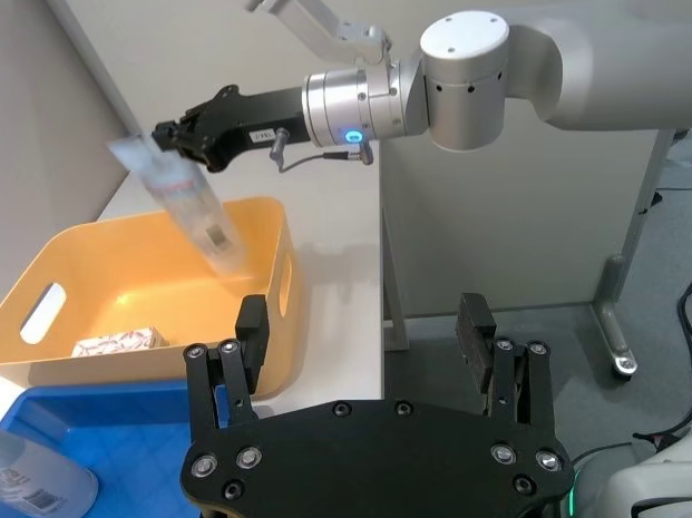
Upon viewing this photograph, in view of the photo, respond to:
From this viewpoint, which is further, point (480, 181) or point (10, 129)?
point (480, 181)

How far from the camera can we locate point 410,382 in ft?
4.23

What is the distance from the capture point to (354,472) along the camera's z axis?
3.91 inches

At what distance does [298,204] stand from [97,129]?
0.40m

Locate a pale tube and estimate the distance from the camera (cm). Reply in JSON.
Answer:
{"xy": [181, 205], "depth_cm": 40.4}

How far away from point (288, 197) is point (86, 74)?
0.41m

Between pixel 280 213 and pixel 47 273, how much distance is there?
261 mm

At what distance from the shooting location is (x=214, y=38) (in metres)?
0.70

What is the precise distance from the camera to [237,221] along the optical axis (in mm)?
472

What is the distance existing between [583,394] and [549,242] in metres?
0.45

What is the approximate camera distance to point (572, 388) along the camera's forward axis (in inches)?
47.47

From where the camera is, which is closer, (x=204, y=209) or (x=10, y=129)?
(x=204, y=209)

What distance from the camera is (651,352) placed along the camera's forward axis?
4.098 ft

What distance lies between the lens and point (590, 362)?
125.5cm

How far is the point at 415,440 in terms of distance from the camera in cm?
10.6

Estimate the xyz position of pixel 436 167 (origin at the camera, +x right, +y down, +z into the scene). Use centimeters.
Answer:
(18.7, -18.9, 90.8)

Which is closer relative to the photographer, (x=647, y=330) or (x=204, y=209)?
(x=204, y=209)

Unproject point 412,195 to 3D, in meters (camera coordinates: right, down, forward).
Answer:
(0.147, -0.140, 0.966)
